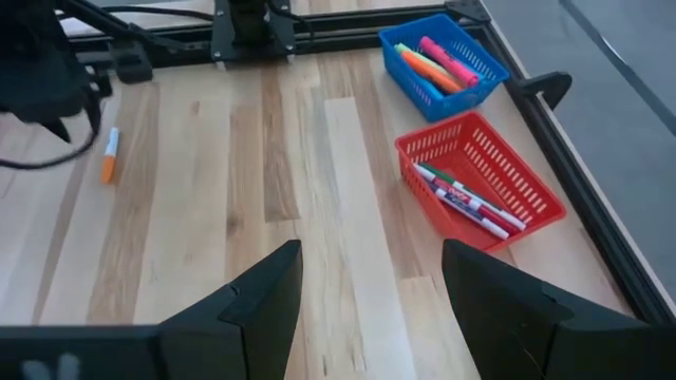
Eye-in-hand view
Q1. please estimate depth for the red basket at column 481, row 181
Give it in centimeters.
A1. about 41.1 centimetres

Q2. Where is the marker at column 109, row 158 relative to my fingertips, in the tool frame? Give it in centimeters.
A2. left by 29.8 centimetres, then down by 5.5 centimetres, then forward by 31.5 centimetres

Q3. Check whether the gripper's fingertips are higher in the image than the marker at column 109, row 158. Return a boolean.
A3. false

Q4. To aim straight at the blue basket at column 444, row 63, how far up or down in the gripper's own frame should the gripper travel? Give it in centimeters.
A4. up by 5.5 centimetres

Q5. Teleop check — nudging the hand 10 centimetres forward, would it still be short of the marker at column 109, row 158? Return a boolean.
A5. true

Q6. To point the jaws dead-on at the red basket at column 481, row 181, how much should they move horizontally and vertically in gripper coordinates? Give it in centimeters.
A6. right by 16.0 centimetres, then down by 7.7 centimetres

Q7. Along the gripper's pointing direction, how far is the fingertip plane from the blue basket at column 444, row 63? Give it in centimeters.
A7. about 41.9 centimetres

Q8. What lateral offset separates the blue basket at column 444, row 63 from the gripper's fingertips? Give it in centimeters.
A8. right by 13.7 centimetres

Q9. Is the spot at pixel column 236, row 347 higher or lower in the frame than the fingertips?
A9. lower

